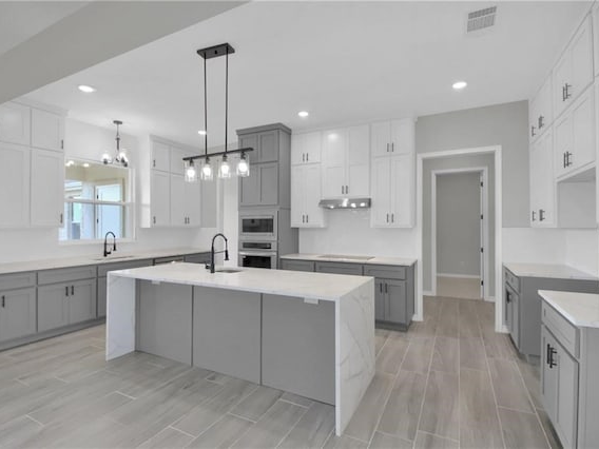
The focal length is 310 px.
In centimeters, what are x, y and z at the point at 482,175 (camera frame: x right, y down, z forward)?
(345, -92, 588)

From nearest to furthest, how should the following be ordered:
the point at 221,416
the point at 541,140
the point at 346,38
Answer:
the point at 221,416 → the point at 346,38 → the point at 541,140

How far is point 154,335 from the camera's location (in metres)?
3.23

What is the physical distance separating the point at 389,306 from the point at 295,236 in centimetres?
193

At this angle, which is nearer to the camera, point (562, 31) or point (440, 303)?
point (562, 31)

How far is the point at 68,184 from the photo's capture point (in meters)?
4.63

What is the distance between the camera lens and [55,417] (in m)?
2.18

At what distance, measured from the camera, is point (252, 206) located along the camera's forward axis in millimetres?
5027

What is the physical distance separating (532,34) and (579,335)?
2359mm

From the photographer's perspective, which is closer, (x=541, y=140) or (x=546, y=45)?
(x=546, y=45)

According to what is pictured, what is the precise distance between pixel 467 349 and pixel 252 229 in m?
3.30

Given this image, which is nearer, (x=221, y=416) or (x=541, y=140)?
(x=221, y=416)

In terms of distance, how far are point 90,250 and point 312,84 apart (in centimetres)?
417

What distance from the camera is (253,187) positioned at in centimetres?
502

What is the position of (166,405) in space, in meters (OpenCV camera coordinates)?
(-1.01, 1.36, 2.35)

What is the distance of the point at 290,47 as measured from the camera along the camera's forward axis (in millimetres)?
2742

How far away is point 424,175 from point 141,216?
211 inches

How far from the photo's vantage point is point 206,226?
254 inches

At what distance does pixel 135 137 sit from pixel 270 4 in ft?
14.0

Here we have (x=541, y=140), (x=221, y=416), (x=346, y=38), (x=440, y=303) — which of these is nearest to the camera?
(x=221, y=416)

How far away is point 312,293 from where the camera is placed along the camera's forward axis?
2.14 metres

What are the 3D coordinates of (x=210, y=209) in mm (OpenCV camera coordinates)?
(-1848, -316, 6452)

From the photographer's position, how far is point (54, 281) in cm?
378
